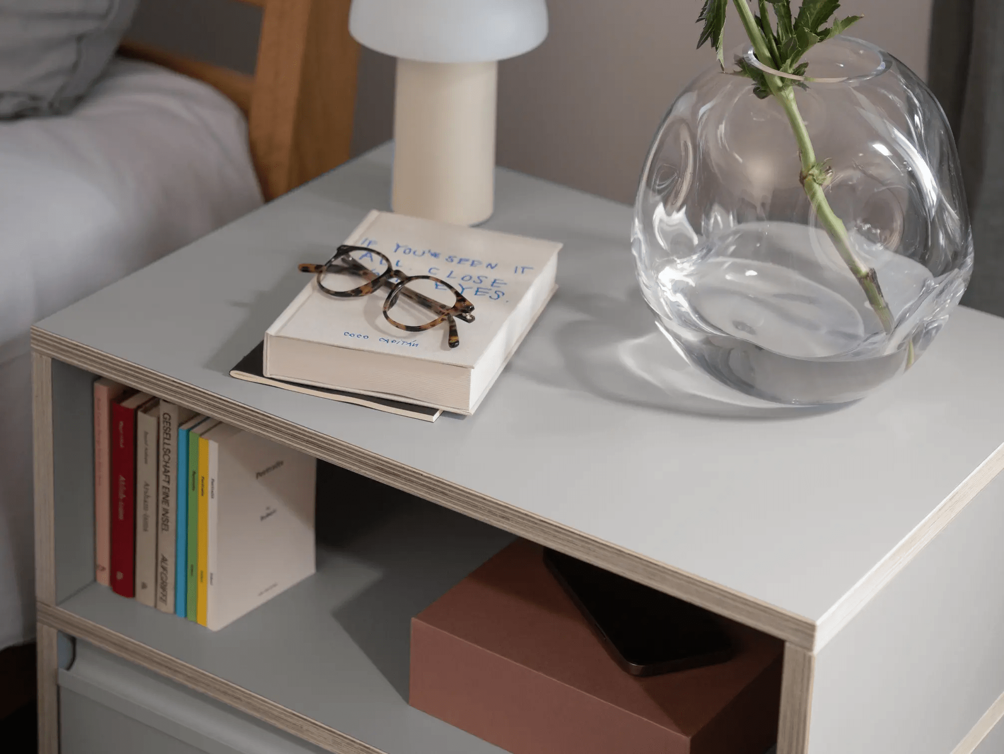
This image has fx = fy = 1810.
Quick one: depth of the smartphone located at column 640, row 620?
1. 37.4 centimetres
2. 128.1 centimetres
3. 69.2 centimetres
2
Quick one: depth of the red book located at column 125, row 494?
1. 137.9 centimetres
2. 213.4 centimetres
1
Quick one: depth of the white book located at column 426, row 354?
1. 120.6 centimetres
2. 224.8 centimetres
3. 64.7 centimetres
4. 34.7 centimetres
1
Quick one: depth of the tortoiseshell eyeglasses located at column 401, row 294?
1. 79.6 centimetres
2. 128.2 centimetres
2
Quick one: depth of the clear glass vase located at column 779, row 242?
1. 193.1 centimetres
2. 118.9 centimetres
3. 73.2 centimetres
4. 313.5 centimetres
2
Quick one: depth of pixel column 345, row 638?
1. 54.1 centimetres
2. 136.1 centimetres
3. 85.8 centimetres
2
